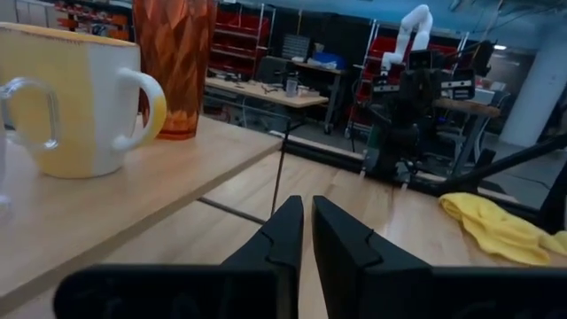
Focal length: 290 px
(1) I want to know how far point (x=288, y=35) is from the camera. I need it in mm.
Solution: 4550 mm.
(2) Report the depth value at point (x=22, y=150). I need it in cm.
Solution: 24.4 cm.
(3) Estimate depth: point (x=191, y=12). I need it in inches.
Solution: 11.2 in.
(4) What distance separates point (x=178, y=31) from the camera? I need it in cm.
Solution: 28.6 cm.
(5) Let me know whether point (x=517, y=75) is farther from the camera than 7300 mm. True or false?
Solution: False.
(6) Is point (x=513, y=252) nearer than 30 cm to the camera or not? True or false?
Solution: False.
